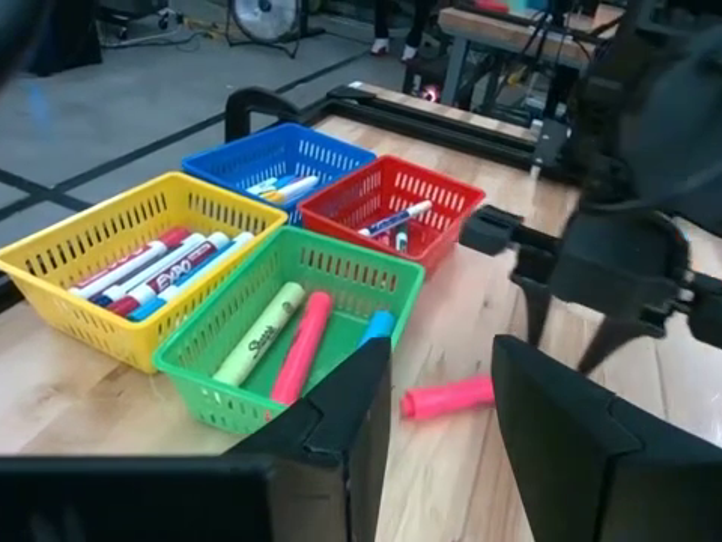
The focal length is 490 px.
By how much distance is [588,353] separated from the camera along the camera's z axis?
31.9 cm

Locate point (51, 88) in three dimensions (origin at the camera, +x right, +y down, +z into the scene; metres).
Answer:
(-1.819, -1.081, 3.028)

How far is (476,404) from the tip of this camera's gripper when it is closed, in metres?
0.226

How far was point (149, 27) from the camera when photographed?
13.946 feet

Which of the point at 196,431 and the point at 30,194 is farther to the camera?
the point at 30,194

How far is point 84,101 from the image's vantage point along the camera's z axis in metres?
2.935

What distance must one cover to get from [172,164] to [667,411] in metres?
2.462

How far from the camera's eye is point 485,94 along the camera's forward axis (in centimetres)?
273.7

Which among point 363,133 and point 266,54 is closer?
point 363,133

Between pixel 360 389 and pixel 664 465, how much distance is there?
0.044 m

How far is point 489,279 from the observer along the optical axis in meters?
0.442

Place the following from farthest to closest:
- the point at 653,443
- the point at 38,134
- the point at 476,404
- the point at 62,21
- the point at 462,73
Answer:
the point at 62,21
the point at 38,134
the point at 462,73
the point at 476,404
the point at 653,443

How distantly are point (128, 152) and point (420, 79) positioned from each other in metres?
1.524

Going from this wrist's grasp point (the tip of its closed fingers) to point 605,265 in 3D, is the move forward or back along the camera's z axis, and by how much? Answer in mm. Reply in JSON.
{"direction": "forward", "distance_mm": 127}

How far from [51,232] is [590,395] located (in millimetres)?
344

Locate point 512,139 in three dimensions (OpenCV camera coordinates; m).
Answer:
(0.223, -0.194, 0.702)

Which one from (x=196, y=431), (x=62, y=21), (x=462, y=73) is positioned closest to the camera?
(x=196, y=431)

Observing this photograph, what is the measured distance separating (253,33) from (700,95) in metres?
4.651

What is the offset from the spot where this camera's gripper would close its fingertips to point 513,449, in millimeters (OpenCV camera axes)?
(10, 14, -18)

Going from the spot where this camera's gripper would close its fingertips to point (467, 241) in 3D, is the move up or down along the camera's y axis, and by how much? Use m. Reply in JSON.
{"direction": "up", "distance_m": 0.039}

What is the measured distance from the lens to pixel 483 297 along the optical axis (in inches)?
16.52

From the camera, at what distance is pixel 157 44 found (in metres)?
4.020

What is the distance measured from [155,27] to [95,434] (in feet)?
15.755

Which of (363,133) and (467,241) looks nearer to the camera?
(467,241)

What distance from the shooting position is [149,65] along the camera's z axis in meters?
3.606

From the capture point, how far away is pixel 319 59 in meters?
4.217

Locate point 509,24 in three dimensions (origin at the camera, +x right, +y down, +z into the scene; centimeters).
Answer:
(55.0, -91.1, 176.3)
